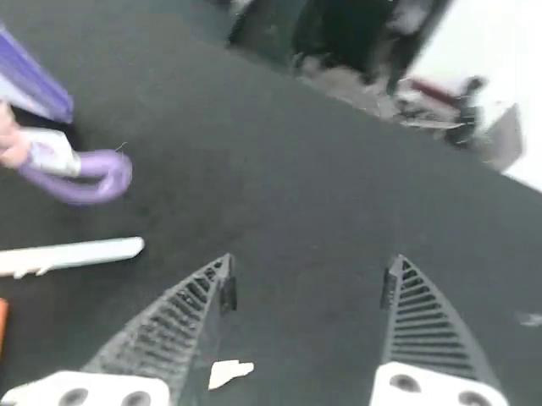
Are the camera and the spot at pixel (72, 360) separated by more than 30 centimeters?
No
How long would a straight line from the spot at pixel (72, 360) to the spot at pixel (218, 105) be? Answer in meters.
0.252 meters
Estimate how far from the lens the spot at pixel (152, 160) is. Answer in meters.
0.332 meters
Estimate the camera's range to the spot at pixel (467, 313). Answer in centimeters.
31.6 centimeters
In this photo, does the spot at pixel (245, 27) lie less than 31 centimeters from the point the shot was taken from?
No
